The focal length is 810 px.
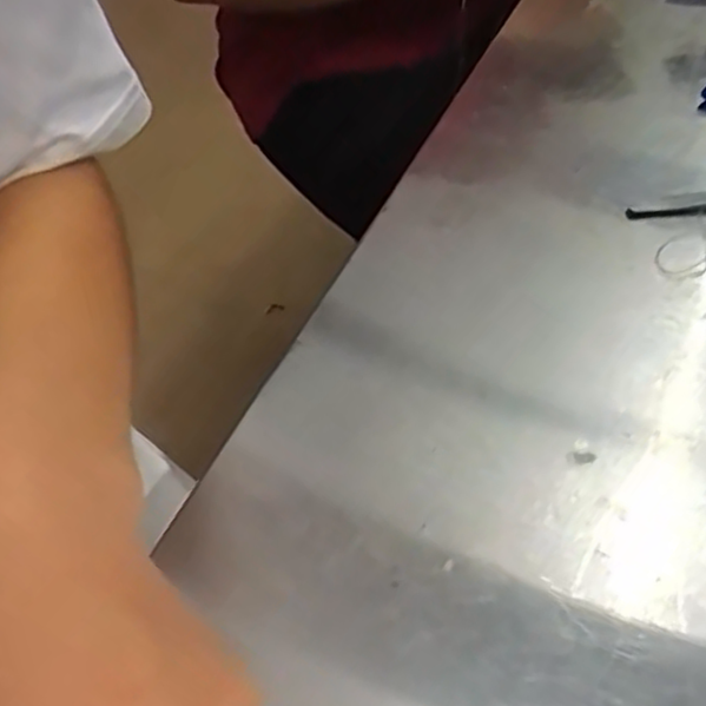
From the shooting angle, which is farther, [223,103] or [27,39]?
[223,103]

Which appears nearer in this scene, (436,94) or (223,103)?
(436,94)

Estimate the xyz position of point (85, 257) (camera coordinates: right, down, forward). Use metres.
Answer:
(-0.105, -0.037, 0.337)

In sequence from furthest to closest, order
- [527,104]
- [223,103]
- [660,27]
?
[223,103] → [660,27] → [527,104]

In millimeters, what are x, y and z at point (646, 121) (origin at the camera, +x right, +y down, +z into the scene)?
(172, -135, 469)

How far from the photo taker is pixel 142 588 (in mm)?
213

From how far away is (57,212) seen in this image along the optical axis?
0.342 m

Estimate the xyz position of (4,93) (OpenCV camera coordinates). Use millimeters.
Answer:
(-124, -93, 310)

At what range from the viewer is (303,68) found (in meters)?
0.729

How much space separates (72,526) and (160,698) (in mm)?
60

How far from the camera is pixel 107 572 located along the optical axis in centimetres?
21.2

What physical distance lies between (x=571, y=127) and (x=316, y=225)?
853 millimetres

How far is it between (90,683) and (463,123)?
390 mm

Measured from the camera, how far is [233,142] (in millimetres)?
1316

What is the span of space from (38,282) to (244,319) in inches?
43.52

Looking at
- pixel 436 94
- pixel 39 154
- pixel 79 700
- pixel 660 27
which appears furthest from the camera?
pixel 436 94

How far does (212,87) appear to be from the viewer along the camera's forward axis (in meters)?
1.280

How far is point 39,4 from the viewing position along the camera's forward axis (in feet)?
1.009

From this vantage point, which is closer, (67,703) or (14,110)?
(67,703)

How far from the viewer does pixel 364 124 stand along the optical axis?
27.88 inches

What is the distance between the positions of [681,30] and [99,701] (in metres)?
0.557

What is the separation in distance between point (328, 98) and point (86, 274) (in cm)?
44.7

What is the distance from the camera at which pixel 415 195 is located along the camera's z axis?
45.3 centimetres
